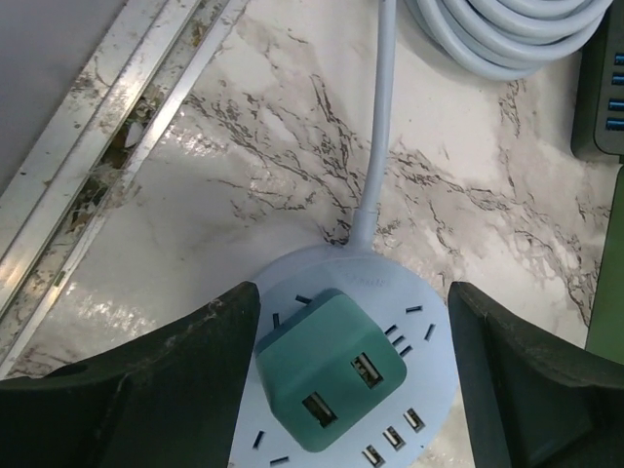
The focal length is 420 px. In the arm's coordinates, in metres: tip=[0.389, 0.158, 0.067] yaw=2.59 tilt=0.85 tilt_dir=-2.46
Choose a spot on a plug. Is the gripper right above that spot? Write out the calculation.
Plug: pixel (331, 363)
Where the gripper would land: (339, 281)
Error right in the picture ≈ -0.015 m
Error up in the picture ≈ -0.015 m
Picture right, in the arm's axes = (cos(yaw), sin(yaw)) = (cos(2.59), sin(2.59)) = (-0.852, 0.524)
Picture up, in the arm's axes = (-sin(yaw), cos(yaw)) = (-0.524, -0.852)
Move = error right × picture right + error up × picture up = -0.015 × (-0.852, 0.524) + (-0.015) × (-0.524, -0.852) = (0.021, 0.005) m
New position = tip + move = (0.389, 0.158) + (0.021, 0.005) = (0.410, 0.163) m
Distance to move = √(0.021² + 0.005²) = 0.022 m
Lined up (within 0.02 m)? 0.022 ≥ 0.02, so no
